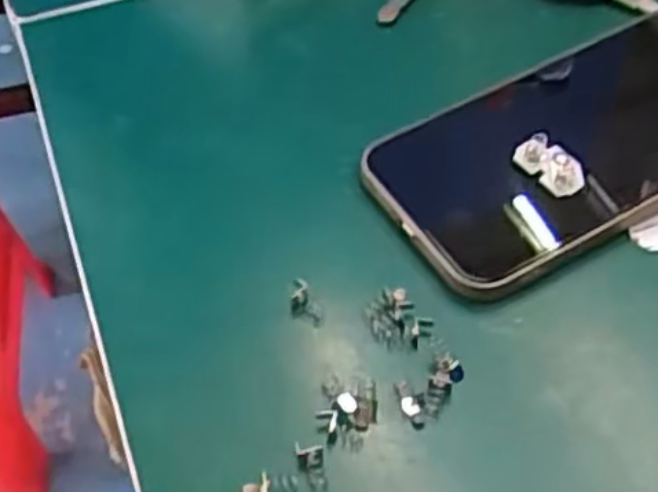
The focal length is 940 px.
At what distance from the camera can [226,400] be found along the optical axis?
29.3 cm

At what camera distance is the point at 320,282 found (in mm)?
316

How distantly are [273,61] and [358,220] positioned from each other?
99mm

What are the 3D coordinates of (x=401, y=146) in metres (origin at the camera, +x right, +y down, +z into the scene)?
(0.027, -0.037, 0.348)

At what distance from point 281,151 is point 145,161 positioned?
52 millimetres

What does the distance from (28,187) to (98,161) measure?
3.213 ft

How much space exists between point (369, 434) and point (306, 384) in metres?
0.025

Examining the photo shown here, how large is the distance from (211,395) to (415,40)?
184 millimetres

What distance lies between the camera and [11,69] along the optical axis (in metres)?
1.507

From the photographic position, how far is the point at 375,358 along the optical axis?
0.297m

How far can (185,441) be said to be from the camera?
0.285 metres

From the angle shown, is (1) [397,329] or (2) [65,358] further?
(2) [65,358]

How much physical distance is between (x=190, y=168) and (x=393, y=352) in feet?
0.376

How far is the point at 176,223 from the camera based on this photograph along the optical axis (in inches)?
13.45

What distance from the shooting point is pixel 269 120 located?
37.1 cm

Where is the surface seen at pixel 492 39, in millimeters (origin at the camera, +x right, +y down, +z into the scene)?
(71, -90, 408)

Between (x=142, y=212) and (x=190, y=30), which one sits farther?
(x=190, y=30)

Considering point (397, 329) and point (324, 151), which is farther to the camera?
point (324, 151)

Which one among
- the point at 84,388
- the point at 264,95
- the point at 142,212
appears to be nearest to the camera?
the point at 142,212

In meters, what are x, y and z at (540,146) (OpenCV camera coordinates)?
(0.075, -0.035, 0.330)

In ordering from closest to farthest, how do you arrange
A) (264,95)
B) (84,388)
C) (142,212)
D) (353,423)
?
(353,423)
(142,212)
(264,95)
(84,388)

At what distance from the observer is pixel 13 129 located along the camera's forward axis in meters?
1.229

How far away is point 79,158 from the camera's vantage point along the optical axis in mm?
359
